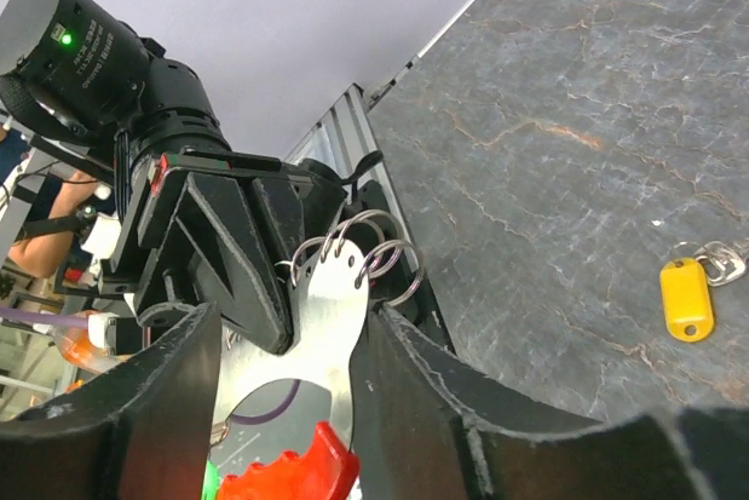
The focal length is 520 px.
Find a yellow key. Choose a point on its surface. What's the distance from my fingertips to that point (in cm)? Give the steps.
Where the fingertips would meet: pixel (293, 312), depth ≈ 15.0 cm
Yellow key: pixel (684, 279), depth ≈ 29.0 cm
Forward = object depth - fingertip depth = 29.0 - 15.0 = 14.0 cm
Right of the fingertips ≈ 21.7 cm
Down from the fingertips ≈ -0.2 cm
Total distance = sqrt(forward^2 + right^2 + down^2) = sqrt(14.0^2 + 21.7^2 + (-0.2)^2) = 25.8 cm
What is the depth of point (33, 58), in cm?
23.0
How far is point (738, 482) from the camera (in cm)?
3.0
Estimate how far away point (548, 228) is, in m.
0.381
